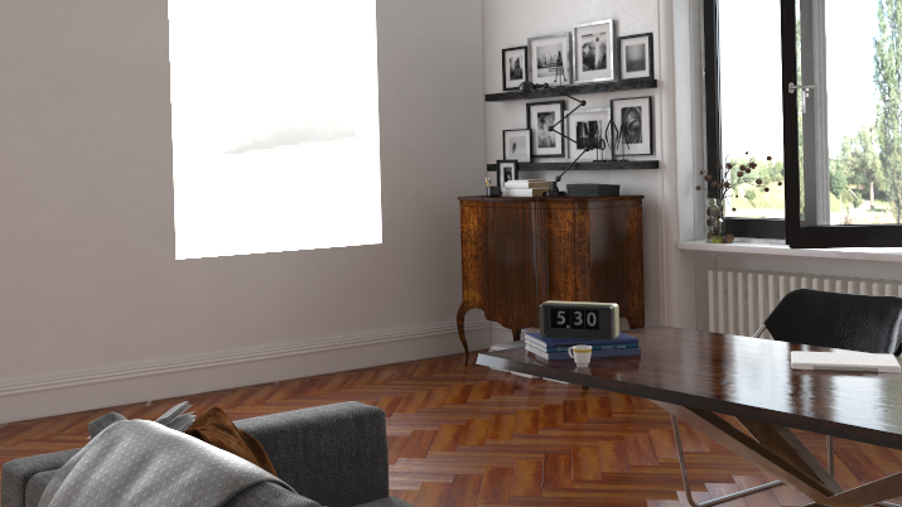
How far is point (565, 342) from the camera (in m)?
4.091
